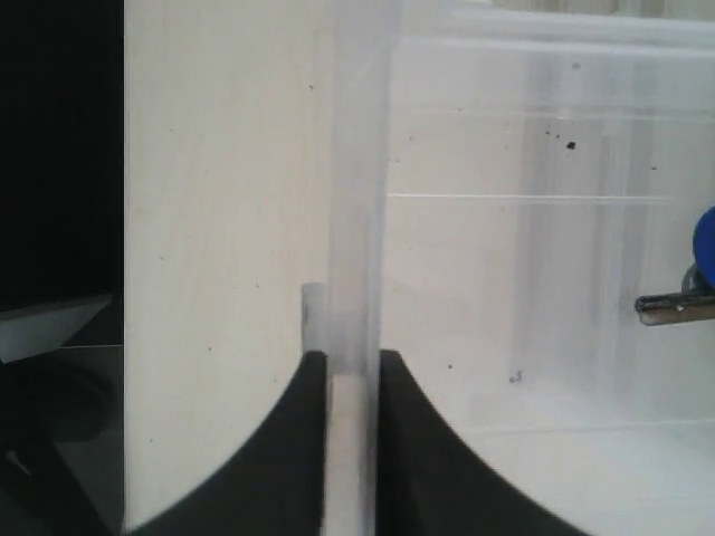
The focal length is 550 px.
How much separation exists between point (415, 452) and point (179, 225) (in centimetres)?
21.9

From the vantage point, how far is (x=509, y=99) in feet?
1.028

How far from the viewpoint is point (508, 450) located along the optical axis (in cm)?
32.8

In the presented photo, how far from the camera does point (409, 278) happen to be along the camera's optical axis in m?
0.312

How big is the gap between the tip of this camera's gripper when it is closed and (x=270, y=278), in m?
0.172

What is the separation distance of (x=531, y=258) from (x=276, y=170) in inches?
6.17

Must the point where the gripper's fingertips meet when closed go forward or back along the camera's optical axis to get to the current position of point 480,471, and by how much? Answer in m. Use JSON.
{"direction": "back", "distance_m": 0.045}

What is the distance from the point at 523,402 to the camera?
32.9 cm

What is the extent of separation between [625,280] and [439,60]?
6.80 inches

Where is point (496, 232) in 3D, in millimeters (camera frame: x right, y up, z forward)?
(82, 7, 320)

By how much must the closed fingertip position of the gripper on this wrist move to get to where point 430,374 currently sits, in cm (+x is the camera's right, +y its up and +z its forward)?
(4.3, -4.3, 19.7)

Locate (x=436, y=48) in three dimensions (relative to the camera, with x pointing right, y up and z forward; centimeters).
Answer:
(4.4, 10.7, 30.1)

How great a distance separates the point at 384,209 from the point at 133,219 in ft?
0.425

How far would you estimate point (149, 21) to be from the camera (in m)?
0.262

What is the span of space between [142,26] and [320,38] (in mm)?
85

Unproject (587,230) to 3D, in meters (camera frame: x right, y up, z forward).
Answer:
(0.137, 0.008, 0.329)

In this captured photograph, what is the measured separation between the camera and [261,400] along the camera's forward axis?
28.9 centimetres

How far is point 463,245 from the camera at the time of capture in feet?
1.040

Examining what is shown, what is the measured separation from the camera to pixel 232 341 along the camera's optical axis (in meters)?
0.283

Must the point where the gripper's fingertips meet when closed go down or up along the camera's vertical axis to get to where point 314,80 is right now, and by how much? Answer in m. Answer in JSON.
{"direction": "up", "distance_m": 0.116}

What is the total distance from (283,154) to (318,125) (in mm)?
26

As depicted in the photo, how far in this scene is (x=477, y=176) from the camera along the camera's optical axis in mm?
315
